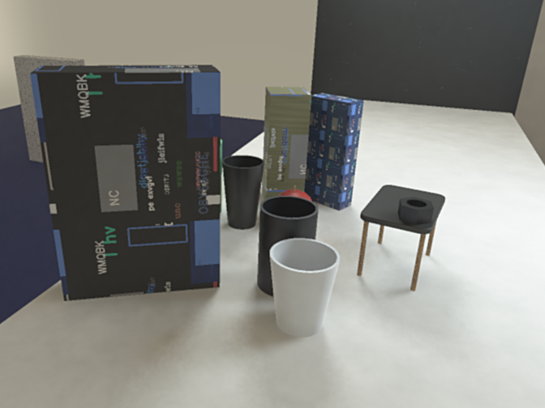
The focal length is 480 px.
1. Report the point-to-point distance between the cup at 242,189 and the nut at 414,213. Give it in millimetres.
266
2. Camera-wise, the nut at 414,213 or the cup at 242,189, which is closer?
nut
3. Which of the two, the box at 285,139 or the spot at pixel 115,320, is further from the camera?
box at 285,139
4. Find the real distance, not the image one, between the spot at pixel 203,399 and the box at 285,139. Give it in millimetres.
496
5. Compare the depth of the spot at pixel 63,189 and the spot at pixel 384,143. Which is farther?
spot at pixel 384,143
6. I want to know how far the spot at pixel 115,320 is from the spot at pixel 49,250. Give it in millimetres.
2217
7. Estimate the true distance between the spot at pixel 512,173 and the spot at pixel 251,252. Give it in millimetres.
707
